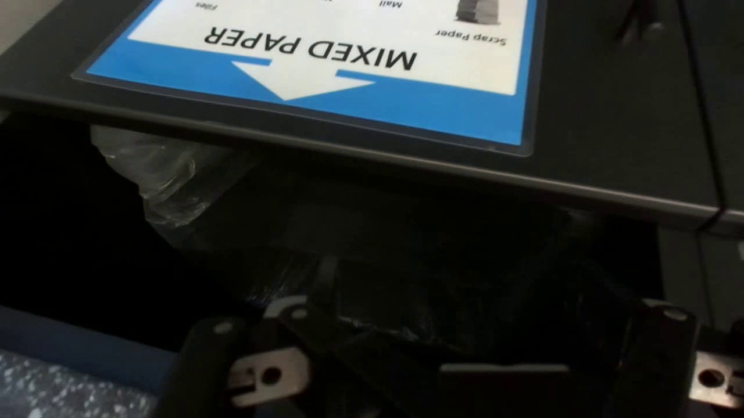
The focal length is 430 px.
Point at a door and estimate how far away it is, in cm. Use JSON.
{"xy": [604, 116], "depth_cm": 24.6}
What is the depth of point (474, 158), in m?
0.234
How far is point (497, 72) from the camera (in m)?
0.269
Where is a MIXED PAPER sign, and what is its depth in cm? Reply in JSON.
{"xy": [325, 69], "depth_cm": 27.7}
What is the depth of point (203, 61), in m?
0.285
